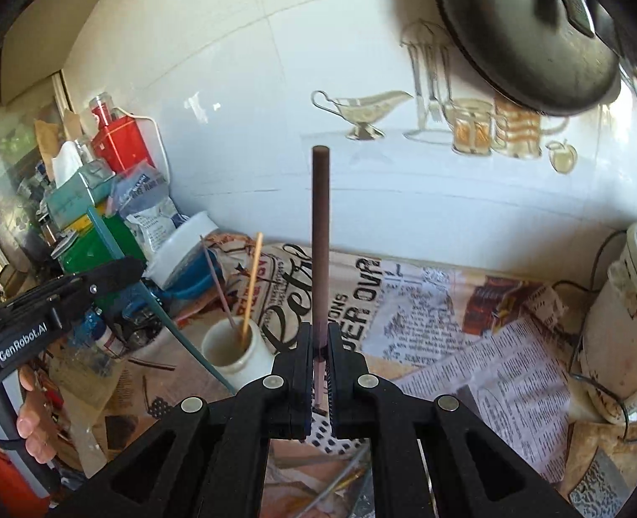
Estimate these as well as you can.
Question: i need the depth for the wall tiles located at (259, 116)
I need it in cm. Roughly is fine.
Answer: 35 cm or so.

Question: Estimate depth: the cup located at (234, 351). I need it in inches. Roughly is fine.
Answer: It's roughly 14 in from the lens.

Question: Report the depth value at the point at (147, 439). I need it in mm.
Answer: Somewhere near 45 mm.

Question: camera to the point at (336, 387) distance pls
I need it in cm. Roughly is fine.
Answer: Estimated at 8 cm.

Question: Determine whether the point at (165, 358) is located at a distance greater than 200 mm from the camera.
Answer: Yes

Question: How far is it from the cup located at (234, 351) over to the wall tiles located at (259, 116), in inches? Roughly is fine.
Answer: The distance is about 14 in.

